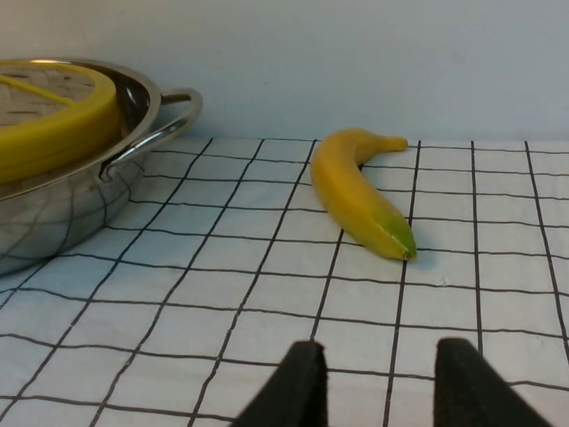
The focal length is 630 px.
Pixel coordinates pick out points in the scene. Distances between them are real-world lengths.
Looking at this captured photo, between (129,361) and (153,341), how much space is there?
0.73 inches

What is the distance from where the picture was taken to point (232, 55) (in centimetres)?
58.0

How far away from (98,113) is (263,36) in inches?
6.87

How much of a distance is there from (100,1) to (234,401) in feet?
1.278

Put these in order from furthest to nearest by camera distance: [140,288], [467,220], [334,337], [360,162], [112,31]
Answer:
[112,31], [360,162], [467,220], [140,288], [334,337]

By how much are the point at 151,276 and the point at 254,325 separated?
0.299 feet

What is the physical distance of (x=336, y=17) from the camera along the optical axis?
0.543 meters

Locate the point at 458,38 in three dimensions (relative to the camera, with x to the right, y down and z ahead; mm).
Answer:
(148, -150, 533)

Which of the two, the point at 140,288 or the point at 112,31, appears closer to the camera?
the point at 140,288

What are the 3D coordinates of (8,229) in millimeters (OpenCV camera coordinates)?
(-169, 10, 418)

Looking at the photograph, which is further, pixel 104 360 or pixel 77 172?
pixel 77 172

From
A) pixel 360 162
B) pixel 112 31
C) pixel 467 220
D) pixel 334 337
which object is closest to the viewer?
pixel 334 337

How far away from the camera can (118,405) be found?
0.343 meters

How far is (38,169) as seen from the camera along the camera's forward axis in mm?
424

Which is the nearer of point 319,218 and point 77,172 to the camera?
point 77,172

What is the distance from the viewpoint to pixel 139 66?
60.1 centimetres

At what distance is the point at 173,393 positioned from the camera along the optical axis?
346mm

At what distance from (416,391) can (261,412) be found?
0.854 ft

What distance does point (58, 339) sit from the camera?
1.286 feet

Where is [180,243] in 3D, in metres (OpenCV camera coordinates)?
(-0.074, 0.022, 0.470)

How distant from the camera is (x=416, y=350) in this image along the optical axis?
0.354 m

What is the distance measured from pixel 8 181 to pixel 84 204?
0.050m

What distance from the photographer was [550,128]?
1.853 ft
